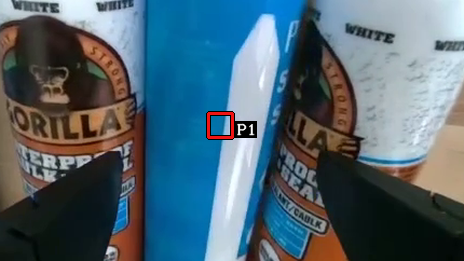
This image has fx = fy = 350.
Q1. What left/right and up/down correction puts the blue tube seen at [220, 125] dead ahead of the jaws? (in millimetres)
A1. It needs 2 millimetres left and 13 millimetres up.

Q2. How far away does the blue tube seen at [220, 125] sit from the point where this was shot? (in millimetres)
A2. 104 millimetres, roughly.

